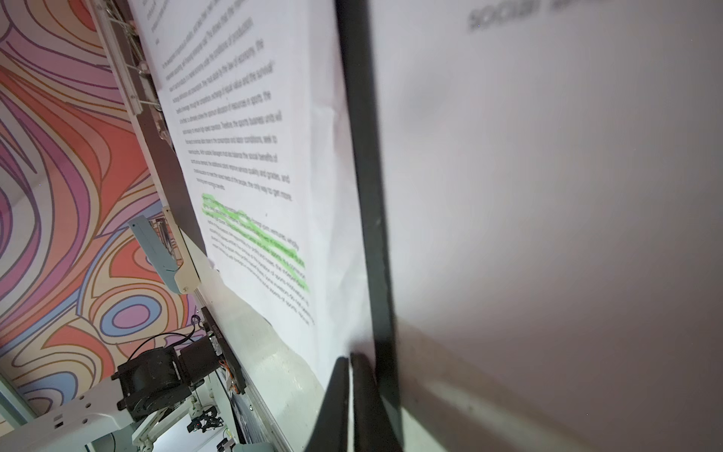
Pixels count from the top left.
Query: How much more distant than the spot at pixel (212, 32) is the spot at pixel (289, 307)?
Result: 3.9 cm
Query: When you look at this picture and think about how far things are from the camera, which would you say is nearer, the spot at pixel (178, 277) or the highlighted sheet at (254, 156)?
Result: the highlighted sheet at (254, 156)
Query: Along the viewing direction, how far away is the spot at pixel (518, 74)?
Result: 3.5 cm
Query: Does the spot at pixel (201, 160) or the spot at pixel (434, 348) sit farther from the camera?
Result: the spot at pixel (201, 160)
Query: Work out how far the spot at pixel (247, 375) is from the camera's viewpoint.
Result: 36.5 cm
